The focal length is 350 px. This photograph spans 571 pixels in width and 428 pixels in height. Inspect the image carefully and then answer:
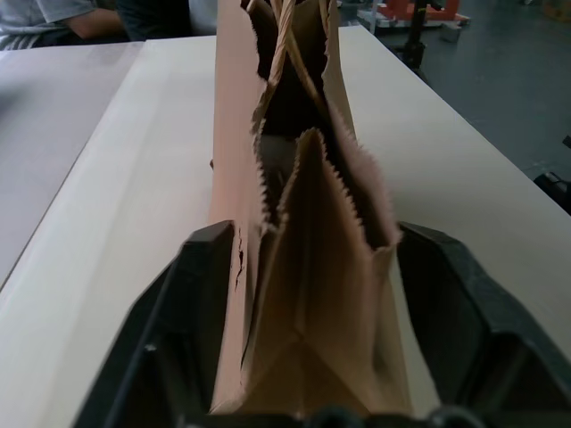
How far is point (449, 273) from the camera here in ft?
0.233

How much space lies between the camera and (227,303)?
100 mm

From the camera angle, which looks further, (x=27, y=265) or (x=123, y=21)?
(x=123, y=21)

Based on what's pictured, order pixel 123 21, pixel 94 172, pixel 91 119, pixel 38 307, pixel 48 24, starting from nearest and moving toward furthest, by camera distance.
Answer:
pixel 38 307
pixel 94 172
pixel 91 119
pixel 123 21
pixel 48 24

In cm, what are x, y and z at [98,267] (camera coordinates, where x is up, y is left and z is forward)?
(-3.4, 12.4, 23.5)

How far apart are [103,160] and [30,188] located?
6.4 centimetres

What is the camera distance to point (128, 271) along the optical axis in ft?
0.757

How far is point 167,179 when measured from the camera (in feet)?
1.007

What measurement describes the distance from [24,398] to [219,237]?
0.168m

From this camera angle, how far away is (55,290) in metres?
0.224

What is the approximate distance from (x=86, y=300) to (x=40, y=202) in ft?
0.417

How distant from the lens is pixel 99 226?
26.4 cm

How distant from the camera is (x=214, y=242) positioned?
0.081 metres

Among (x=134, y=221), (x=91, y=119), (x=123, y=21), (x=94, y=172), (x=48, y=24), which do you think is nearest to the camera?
(x=134, y=221)

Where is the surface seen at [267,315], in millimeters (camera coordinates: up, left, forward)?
(-23, 4, 83)

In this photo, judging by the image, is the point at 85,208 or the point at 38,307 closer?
the point at 38,307

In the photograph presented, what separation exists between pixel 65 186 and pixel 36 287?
0.369ft

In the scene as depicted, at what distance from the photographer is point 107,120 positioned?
0.400 m

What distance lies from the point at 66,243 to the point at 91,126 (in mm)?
193

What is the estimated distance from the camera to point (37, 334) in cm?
20.1

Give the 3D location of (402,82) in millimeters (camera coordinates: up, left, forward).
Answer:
(167, -147, 434)

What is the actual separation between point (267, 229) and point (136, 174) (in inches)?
10.80

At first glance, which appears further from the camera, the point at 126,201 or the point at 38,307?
the point at 126,201
